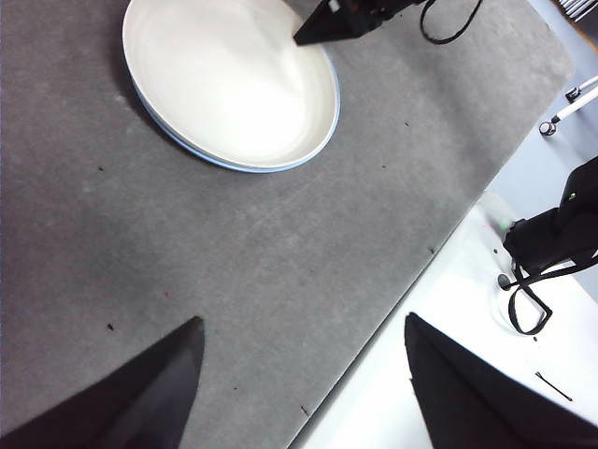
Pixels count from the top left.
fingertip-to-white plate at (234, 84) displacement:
left: 7.1 cm; up: 5.4 cm; forward: 33.6 cm
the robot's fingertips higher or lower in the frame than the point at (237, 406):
higher
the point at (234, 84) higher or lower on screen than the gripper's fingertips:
higher
